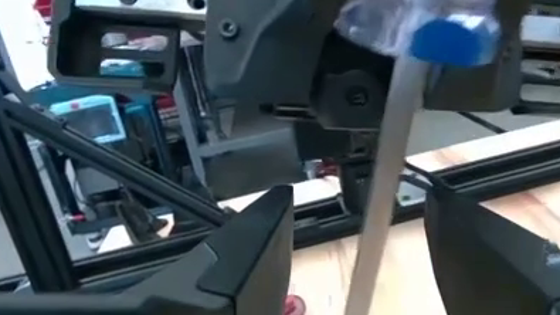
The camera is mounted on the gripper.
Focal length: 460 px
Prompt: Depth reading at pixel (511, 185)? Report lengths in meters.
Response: Approximately 0.535m.

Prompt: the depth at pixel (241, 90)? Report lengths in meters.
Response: Approximately 0.124m.

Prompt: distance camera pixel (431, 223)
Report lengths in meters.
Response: Approximately 0.100m.

